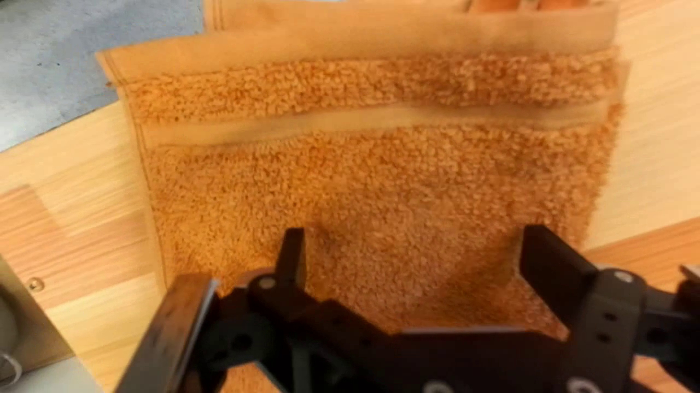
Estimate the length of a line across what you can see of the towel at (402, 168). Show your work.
Physical size ≈ 17.9 cm
Opposite edges: (143, 168), (610, 168)
Apparent size = 610 - 143 = 467 px
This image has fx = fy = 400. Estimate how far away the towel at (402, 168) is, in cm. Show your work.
Distance from the camera = focal length · physical size / apparent size = 400 · 17.9 / 467 = 15.3 cm
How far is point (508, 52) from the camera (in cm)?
13.7
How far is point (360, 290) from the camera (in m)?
0.17
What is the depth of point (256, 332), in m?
0.10
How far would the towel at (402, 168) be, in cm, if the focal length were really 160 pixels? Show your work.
Distance from the camera = focal length · physical size / apparent size = 160 · 17.9 / 467 = 6.1 cm
